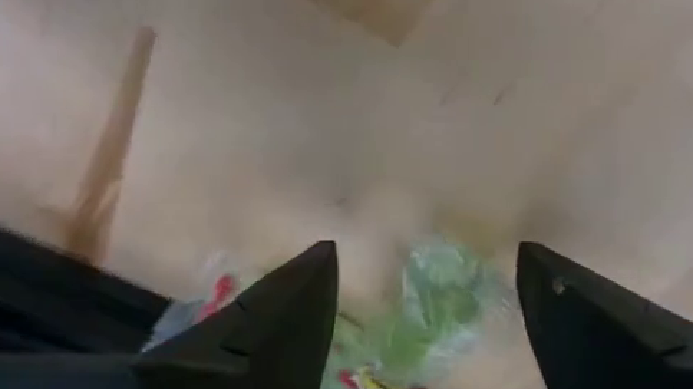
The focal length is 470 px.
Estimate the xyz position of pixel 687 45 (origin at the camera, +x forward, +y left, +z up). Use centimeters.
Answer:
(7.7, -6.1, 2.7)

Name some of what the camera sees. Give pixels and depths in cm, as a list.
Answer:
- wrapped candy (416, 317): 13.8 cm

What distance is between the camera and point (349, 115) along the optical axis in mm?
100

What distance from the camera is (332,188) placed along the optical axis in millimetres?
114

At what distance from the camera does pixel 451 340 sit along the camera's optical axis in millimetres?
142

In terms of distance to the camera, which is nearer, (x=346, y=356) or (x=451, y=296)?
(x=451, y=296)

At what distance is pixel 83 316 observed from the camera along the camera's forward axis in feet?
0.463

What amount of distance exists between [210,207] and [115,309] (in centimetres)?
4.9

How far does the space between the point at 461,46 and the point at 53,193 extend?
115 mm

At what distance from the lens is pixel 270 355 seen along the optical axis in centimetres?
6.3

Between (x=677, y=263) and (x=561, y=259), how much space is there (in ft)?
0.136

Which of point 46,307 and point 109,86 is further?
point 46,307

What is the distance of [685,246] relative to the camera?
0.104 metres

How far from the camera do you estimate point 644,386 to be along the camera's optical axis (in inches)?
2.31

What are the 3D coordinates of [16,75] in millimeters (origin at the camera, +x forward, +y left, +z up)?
(111, 74, 27)

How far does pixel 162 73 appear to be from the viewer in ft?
0.338
